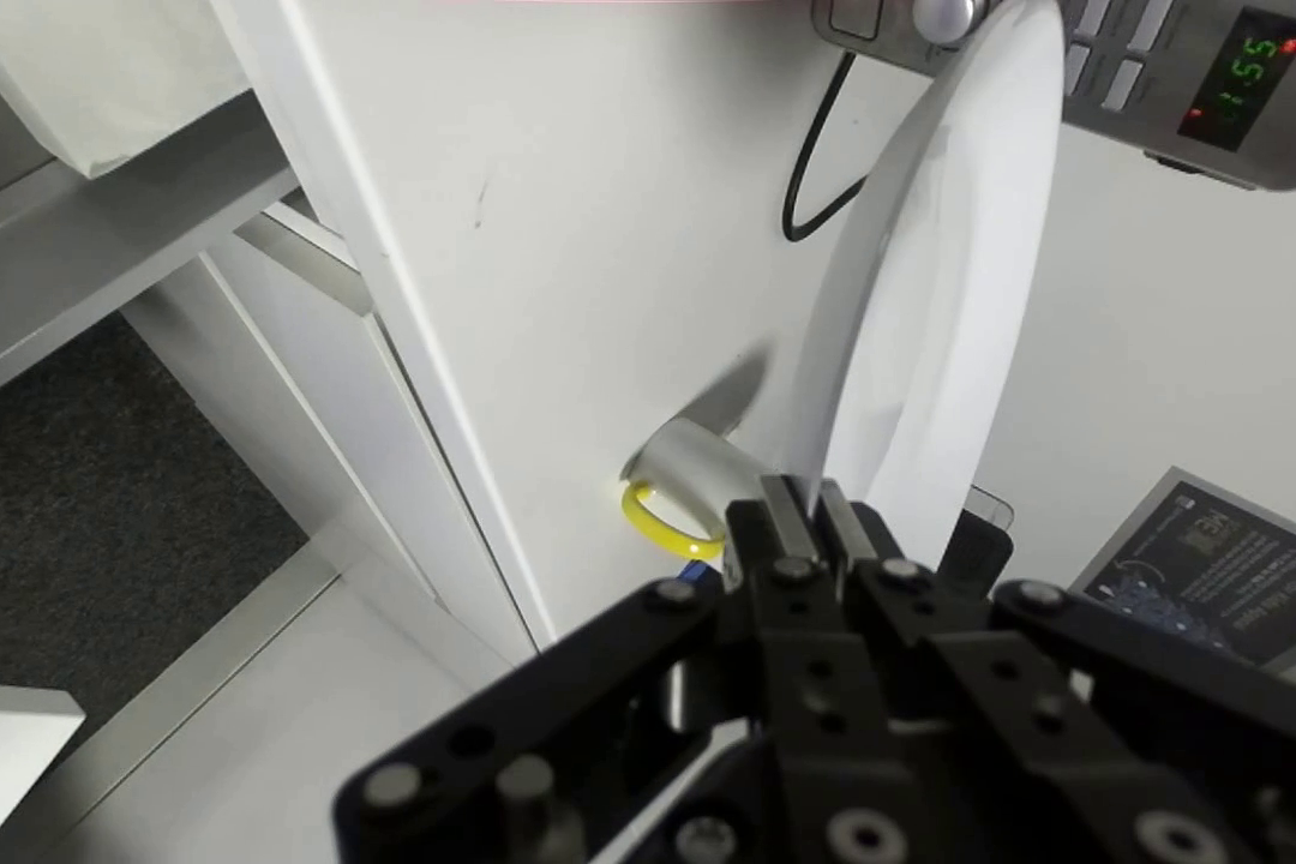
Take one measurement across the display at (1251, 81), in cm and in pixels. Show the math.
Real size ≈ 2.5 cm
Opposite edges: (1214, 61), (1273, 93)
Size in the image = √((1273 - 1214)² + (93 - 61)²) = 67 px
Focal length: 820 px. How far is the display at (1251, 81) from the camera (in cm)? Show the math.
Distance from the camera = focal length × real size / size in the image = 820 × 2.5 / 67 = 30.6 cm
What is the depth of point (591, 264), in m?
0.407
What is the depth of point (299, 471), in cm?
93.2
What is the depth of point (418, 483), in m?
0.563
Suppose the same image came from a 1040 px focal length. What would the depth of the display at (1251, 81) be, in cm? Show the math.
Distance from the camera = focal length × real size / size in the image = 1040 × 2.5 / 67 = 38.8 cm
